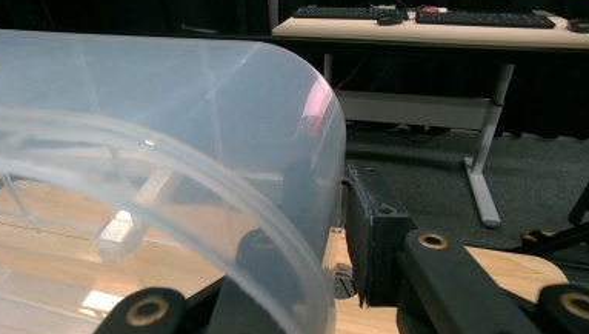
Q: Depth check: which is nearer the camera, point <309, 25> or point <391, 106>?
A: Point <309, 25>
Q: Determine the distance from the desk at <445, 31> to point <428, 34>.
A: Approximately 0.3 feet
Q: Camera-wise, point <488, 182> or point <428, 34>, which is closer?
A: Point <428, 34>
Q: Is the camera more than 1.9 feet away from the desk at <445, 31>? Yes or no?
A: Yes
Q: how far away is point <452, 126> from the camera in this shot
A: Approximately 5.1 feet
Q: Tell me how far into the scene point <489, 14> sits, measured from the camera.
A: Approximately 4.0 feet
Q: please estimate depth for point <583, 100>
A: Approximately 5.9 feet
